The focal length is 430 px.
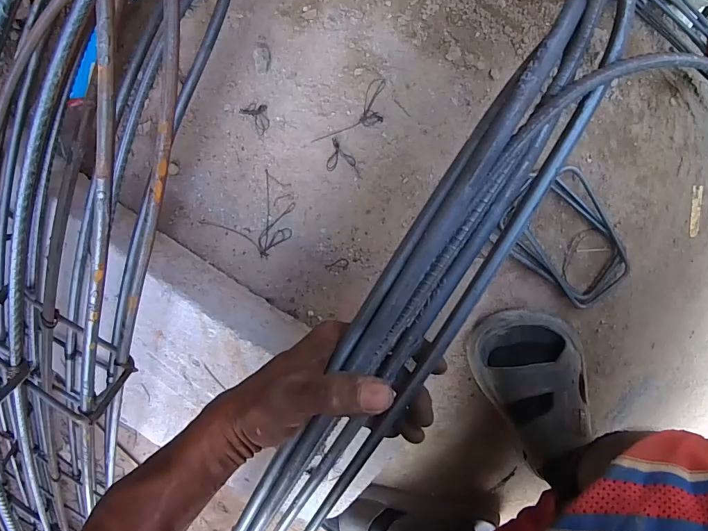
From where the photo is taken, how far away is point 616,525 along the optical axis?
0.10 meters

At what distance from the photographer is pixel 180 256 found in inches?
15.55

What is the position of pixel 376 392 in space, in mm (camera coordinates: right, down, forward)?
(9, 57, 186)

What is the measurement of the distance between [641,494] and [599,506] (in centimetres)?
1.6

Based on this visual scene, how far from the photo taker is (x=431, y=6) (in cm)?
32.7

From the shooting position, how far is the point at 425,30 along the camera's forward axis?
0.34 m

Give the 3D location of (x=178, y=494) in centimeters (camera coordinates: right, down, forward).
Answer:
(-11.0, 13.0, 21.1)

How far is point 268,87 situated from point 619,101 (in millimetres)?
337

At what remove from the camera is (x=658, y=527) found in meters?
0.10

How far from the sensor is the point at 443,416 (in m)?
0.47

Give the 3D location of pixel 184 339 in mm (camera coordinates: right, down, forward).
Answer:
(-157, 66, 367)

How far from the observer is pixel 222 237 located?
1.370 ft

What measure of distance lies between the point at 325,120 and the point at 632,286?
1.194ft

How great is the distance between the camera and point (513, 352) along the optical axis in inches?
16.43

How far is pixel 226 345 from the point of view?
0.36m

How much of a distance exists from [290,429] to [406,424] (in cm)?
9.3
